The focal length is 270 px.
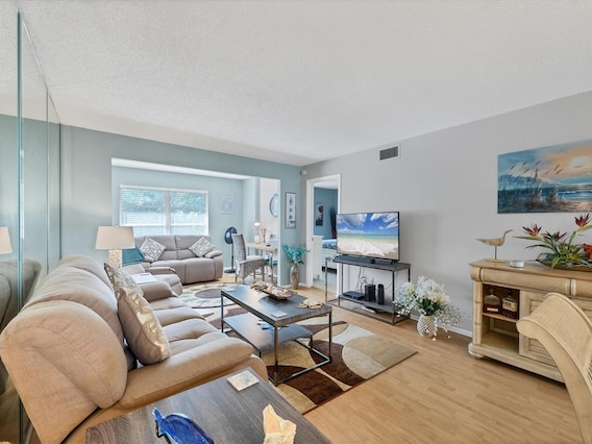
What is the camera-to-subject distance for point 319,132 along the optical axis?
341cm

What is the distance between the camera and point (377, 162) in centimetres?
402

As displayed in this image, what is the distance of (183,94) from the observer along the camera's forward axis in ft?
7.92

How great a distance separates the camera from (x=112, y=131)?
11.3 ft

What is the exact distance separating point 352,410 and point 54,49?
318 cm

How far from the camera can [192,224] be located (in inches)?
274

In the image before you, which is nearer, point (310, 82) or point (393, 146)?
point (310, 82)

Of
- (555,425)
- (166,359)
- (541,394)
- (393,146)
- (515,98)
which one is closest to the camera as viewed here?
(166,359)

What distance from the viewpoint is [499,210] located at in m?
2.80

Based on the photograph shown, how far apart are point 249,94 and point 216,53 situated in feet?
1.97

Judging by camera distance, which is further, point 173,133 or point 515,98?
point 173,133

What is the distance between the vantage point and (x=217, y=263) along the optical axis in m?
5.94

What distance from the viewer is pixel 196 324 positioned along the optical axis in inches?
82.9

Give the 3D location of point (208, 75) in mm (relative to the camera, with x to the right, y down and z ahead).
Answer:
(-684, -1152, 2095)

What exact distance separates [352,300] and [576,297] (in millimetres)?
2283

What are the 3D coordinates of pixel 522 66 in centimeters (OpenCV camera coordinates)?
(167, -115, 193)

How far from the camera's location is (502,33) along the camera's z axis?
5.23 feet

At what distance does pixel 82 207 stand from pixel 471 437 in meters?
4.37

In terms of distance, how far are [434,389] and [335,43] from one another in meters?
2.64

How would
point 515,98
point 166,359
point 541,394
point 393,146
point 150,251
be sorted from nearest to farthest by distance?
point 166,359 < point 541,394 < point 515,98 < point 393,146 < point 150,251

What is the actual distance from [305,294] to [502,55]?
4028 millimetres

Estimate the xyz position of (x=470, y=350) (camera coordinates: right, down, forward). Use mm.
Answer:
(1711, 1261, 2575)
